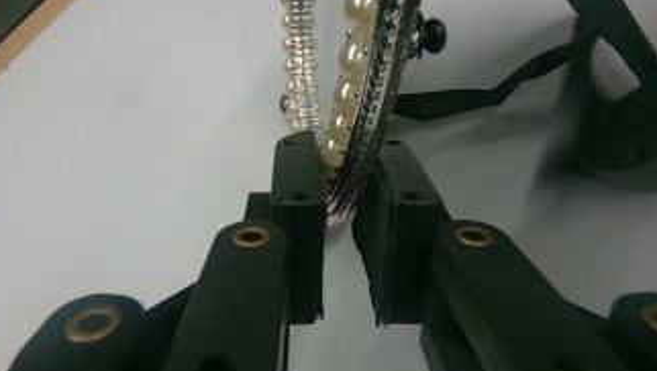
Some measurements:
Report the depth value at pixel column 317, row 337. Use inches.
5in
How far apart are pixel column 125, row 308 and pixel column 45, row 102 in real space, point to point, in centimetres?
24cm
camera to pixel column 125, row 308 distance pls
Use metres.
0.06m
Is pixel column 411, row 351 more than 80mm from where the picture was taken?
Yes
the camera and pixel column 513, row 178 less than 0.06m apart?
No
